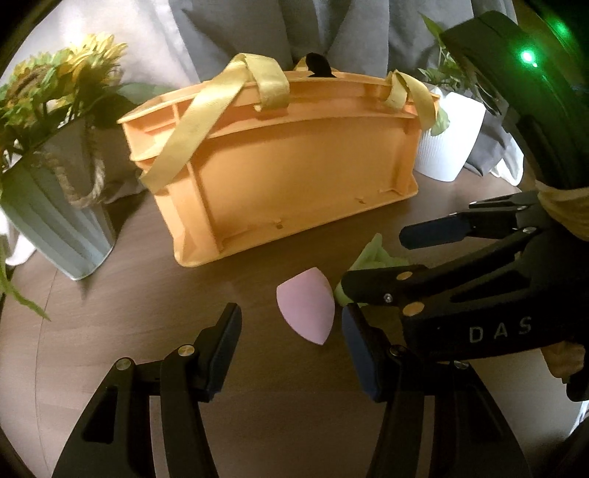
What's the camera's distance to the pink teardrop sponge @ (307, 307) (inches)? Round it.
I'd estimate 5 inches.
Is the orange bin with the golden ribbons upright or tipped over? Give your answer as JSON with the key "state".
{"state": "upright"}
depth from camera for point (161, 229)
I need it in inches. Round it.
Somewhere near 9 inches.
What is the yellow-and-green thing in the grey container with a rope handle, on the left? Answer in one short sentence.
It is a plant with yellow flowers and green leaves.
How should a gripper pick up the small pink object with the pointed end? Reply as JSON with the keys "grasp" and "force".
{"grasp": "close the jaws on opposite sides of its wide part", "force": "gentle"}
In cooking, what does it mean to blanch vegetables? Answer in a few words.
Boil briefly, then chill in cold water
